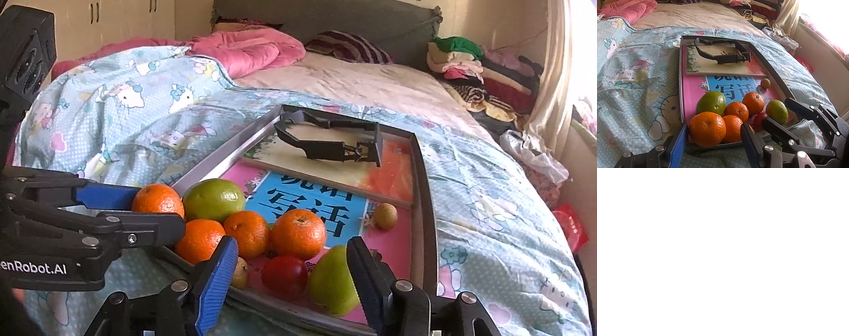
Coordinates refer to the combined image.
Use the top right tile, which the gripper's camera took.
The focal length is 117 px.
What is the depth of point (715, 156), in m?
0.15
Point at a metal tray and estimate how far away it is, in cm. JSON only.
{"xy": [680, 83], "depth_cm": 18.3}
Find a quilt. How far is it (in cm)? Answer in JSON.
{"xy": [621, 79], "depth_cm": 18.7}
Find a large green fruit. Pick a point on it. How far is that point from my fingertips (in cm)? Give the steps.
Where the fingertips would meet: at (715, 125), depth ≈ 13.1 cm
Large green fruit: at (710, 102), depth ≈ 15.4 cm
Forward = object depth - fingertip depth = 15.4 - 13.1 = 2.3 cm
Right of the fingertips ≈ -0.6 cm
Down from the fingertips ≈ -2.4 cm
Distance = sqrt(forward^2 + right^2 + down^2) = sqrt(2.3^2 + (-0.6)^2 + (-2.4)^2) = 3.4 cm
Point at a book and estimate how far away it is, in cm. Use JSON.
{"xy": [709, 68], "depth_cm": 25.3}
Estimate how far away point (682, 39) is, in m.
0.31
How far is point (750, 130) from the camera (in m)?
0.10
